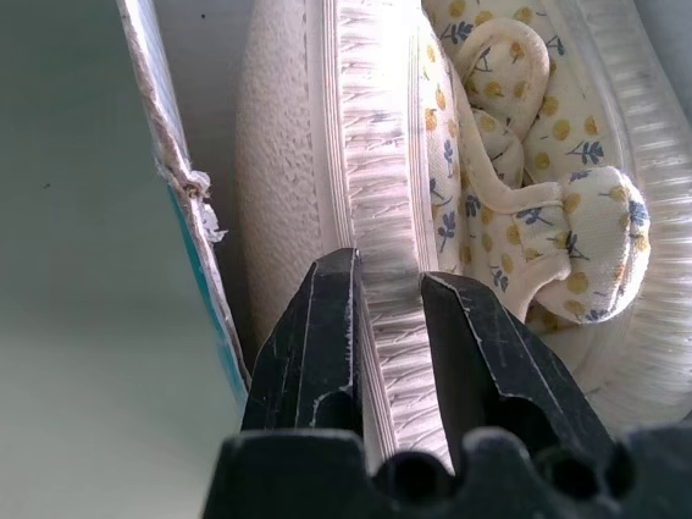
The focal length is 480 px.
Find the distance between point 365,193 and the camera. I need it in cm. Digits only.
10.2
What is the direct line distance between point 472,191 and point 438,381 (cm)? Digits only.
5.9
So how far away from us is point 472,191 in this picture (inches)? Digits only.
5.1
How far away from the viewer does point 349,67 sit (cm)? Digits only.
10.0
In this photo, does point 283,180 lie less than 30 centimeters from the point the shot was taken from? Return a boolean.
true
